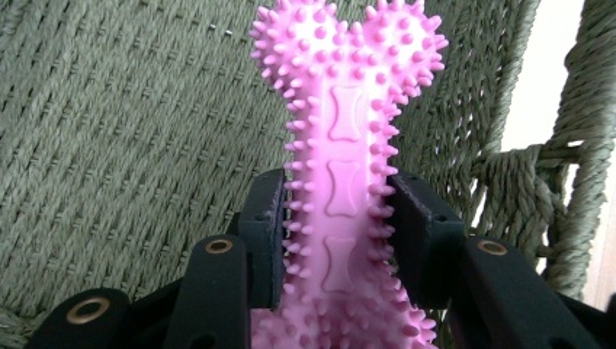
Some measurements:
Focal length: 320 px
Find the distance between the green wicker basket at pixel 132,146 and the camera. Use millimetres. 181 mm
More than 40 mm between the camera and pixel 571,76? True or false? true
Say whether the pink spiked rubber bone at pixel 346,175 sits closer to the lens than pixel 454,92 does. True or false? true
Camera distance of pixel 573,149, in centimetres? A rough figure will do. 9 cm
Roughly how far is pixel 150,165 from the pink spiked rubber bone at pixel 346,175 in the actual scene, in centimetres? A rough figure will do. 14 cm
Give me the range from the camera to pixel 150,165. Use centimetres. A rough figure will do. 18 cm
